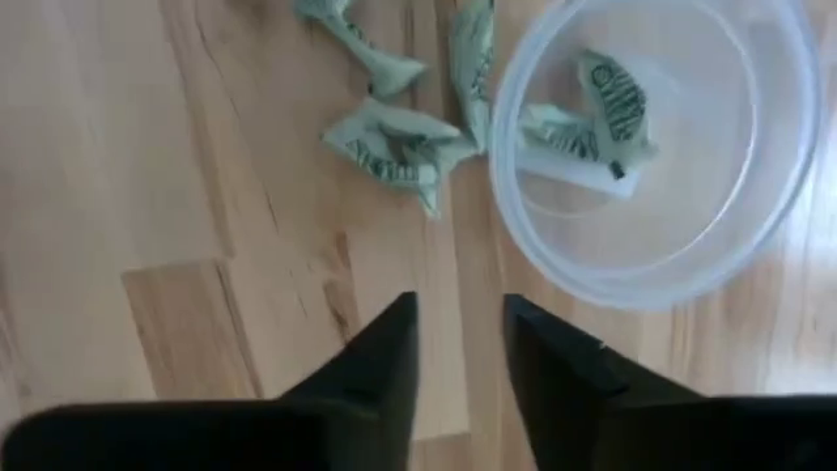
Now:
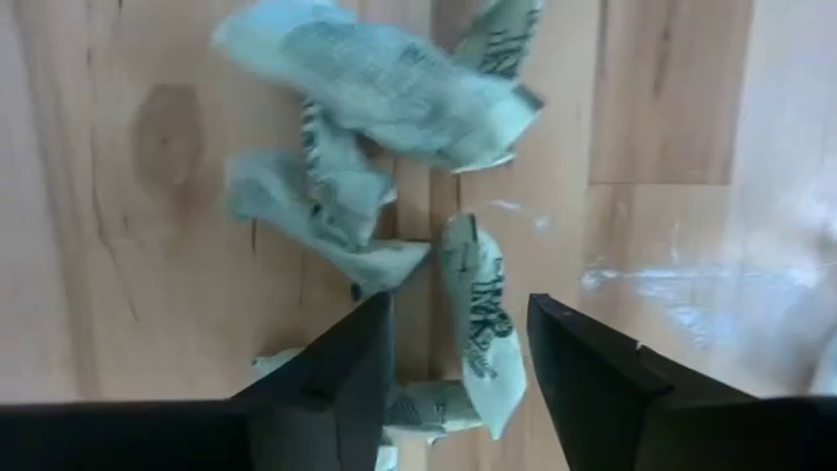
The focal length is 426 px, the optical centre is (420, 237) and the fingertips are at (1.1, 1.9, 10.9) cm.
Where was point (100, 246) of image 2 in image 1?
[206, 58]
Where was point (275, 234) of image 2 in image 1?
[324, 31]
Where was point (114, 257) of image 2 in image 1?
[219, 69]
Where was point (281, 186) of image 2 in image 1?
out of view
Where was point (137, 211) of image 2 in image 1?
[228, 26]
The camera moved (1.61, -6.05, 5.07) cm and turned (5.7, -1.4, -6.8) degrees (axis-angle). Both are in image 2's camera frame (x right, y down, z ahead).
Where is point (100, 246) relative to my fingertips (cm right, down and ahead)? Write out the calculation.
Same point in image 1: (206, 58)
Lens distortion: small
Without the rotation = (206, 58) rotated by (-5.7, 1.4, 6.8) degrees = (246, 86)
Parallax in y = 86 - 246 = -160 px
Pixels from centre = 86 - 237 = -151 px
Depth = (focal length * move down - pixels from centre * move ahead) / parallax = (426 * (-6.05) - (-151) * 5.07) / (-160) = (-2577.3 - (-765.57)) / (-160) = -1811.73 / (-160) = 11.3 cm
Right of the camera = (x - centre x) * depth / focal length = (100 - 420) * 11.3 / 426 = -8.5 cm
Down from the camera = (y - centre y) * depth / focal length = (246 - 237) * 11.3 / 426 = 0.2 cm
Offset = (right, down, depth) - fingertips = (-8.5, 0.2, 11.3) - (1.1, 1.9, 10.9) = (-9.6, -1.7, 0.4) cm
If I closed now, would that point be between the fingertips? no
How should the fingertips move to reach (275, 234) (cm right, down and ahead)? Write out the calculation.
Same point in image 1: (324, 31)
Lens distortion: small
Without the rotation = (324, 31) rotated by (-5.7, 1.4, 6.8) degrees = (360, 73)
Parallax in y = 73 - 234 = -161 px
Pixels from centre = 73 - 237 = -164 px
Depth = (focal length * move down - pixels from centre * move ahead) / parallax = (426 * (-6.05) - (-164) * 5.07) / (-161) = (-2577.3 - (-831.48)) / (-161) = -1745.82 / (-161) = 10.8 cm
Right of the camera = (x - centre x) * depth / focal length = (275 - 420) * 10.8 / 426 = -3.7 cm
Down from the camera = (y - centre y) * depth / focal length = (234 - 237) * 10.8 / 426 = -0.1 cm
Offset = (right, down, depth) - fingertips = (-3.7, -0.1, 10.8) - (1.1, 1.9, 10.9) = (-4.8, -2.0, -0.1) cm
If I closed now, would that point be between the fingertips? maybe
